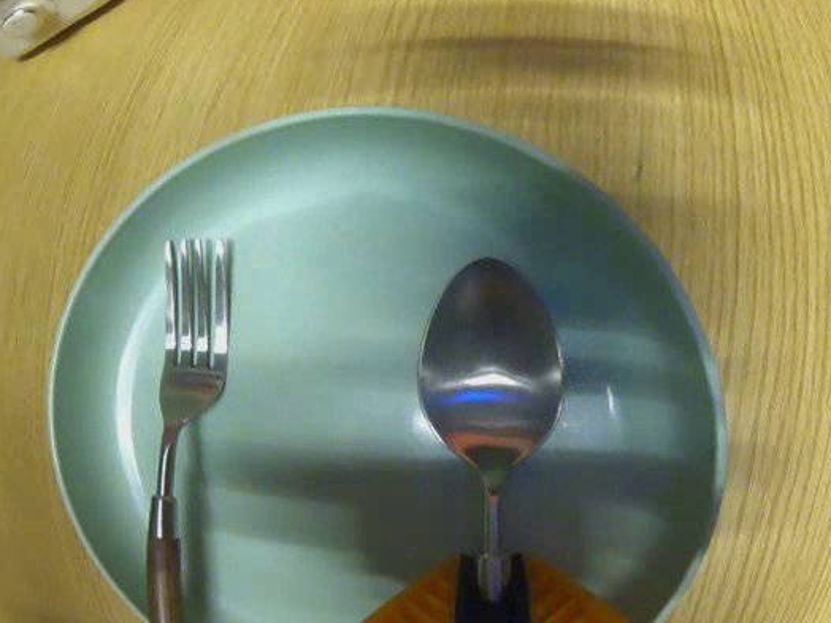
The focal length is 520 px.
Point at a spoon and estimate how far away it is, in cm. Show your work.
Position in the image: (490, 365)
Endpoints: (426, 414), (542, 441)
Size in pixels = √((542 − 426)² + (441 − 414)²) = 119 px
Real size ≈ 3.2 cm
Depth = focal length × real size ÷ size in pixels = 520 × 3.2 ÷ 119 = 14.0 cm
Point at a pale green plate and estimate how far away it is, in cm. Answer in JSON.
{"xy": [357, 198], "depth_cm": 14.7}
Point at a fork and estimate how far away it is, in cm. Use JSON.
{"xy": [195, 257], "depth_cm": 14.5}
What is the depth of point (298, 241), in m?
0.15
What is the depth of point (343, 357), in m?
0.15
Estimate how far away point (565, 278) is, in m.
0.14
